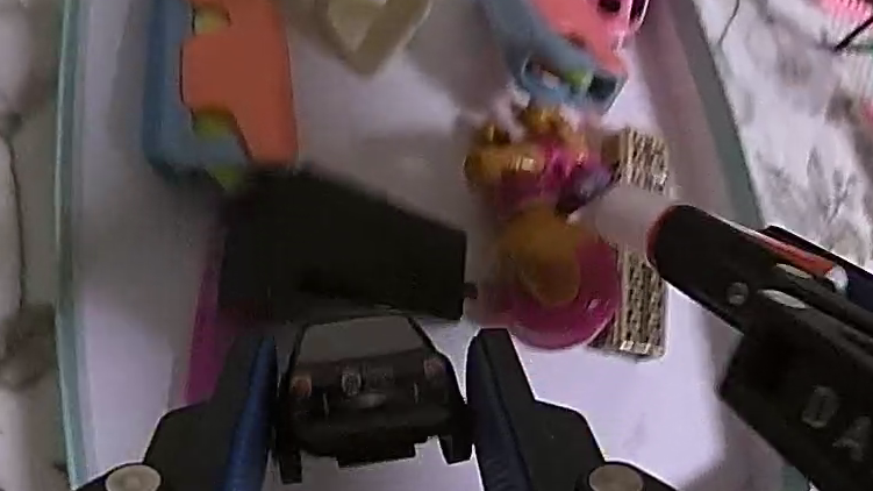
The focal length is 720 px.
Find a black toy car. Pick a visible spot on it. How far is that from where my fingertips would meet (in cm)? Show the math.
Where the fingertips would meet: pixel (363, 355), depth ≈ 13.1 cm
Black toy car: pixel (364, 389), depth ≈ 10.2 cm
Forward = object depth − fingertip depth = 10.2 − 13.1 = -2.9 cm
Right of the fingertips ≈ 0.0 cm
Down from the fingertips ≈ -0.2 cm
Straight-line distance = √(forward² + right² + down²) = √((-2.9)² + 0.0² + (-0.2)²) = 2.9 cm
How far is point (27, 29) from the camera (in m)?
0.210
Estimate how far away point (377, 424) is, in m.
0.101
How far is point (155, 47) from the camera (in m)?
0.198
